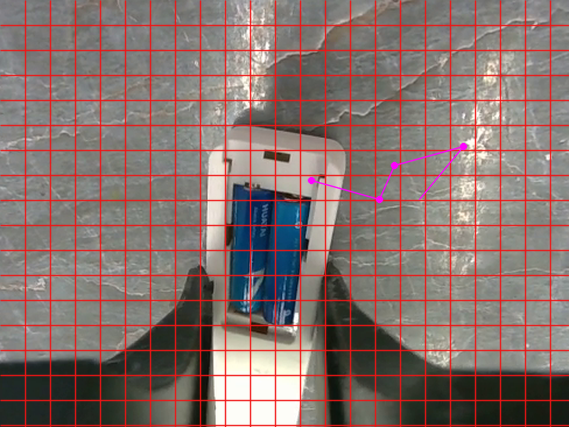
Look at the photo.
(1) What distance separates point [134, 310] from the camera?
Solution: Somewhere near 17.2 cm.
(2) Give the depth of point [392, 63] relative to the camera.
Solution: Looks like 12.2 cm.
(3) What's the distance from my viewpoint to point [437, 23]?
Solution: Looks like 11.7 cm.
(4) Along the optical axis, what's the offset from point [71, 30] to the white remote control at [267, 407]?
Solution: My estimate is 2.5 cm.
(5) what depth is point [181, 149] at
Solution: It's 14.1 cm away.
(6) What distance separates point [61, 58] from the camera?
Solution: The depth is 13.2 cm.
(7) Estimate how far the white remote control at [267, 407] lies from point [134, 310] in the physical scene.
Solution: Best guess: 6.2 cm.
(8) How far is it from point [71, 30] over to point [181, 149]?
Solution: Just about 4.5 cm.
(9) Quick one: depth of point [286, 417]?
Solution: Close to 15.4 cm.
